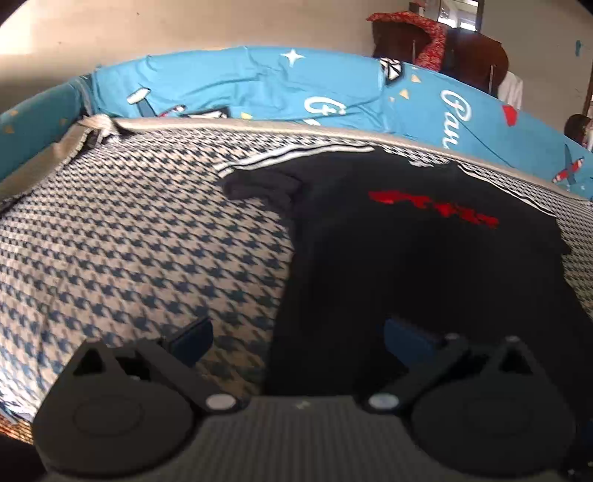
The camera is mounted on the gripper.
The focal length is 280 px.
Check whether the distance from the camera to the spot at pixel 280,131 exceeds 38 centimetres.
yes
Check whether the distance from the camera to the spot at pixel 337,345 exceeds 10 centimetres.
yes
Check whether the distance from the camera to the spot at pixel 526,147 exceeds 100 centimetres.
no
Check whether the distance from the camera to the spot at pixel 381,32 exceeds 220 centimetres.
no
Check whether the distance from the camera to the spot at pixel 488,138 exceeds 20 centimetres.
yes
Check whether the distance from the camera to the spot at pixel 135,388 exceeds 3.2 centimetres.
yes
